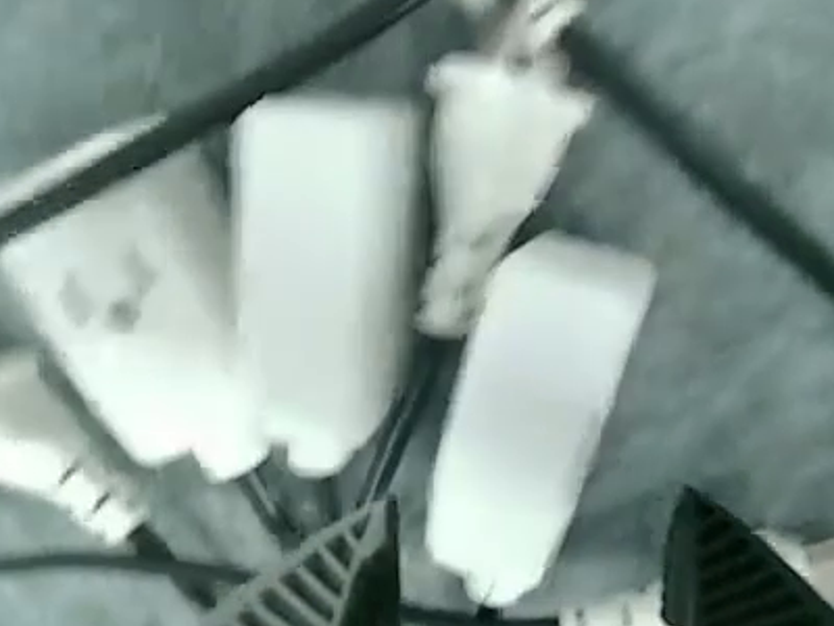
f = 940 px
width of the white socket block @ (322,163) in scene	3cm
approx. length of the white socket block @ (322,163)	6cm
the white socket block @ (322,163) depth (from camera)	13cm
